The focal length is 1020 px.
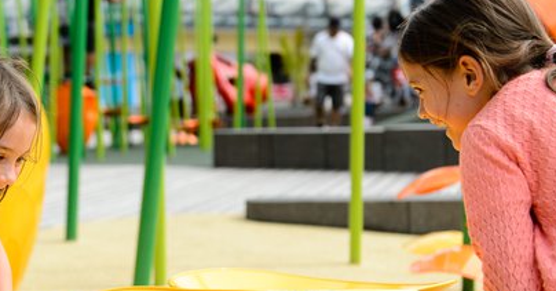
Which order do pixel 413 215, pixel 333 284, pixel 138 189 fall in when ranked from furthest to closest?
pixel 138 189, pixel 413 215, pixel 333 284

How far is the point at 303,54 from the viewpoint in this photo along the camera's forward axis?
26.9 m

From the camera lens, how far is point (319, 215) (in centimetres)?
601

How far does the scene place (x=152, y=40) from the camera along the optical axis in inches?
139

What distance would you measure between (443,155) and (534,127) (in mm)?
7479

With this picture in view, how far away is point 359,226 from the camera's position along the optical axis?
4344 millimetres

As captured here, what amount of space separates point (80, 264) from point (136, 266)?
1.44m

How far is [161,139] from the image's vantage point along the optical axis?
3058 mm

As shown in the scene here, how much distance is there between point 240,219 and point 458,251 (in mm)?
3198

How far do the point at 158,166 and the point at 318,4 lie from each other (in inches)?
1340

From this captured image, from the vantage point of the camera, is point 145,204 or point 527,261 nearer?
point 527,261

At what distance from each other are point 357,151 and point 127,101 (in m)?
9.58

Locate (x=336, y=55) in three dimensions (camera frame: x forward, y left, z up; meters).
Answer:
(10.78, -0.60, 0.93)

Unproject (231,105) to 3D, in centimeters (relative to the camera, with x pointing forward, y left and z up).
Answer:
(1547, 70, 60)

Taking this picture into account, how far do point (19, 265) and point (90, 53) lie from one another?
1005cm

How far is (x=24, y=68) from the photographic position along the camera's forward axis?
175 cm

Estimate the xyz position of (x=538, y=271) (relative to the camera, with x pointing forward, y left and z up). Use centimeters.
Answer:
(128, -32, -15)

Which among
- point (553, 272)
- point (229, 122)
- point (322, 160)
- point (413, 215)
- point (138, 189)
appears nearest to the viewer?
point (553, 272)

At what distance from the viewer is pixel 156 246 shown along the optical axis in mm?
3390

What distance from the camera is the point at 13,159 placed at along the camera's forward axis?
144cm

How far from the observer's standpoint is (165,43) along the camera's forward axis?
10.1ft

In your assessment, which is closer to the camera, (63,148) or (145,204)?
(145,204)

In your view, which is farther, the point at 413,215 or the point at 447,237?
the point at 413,215
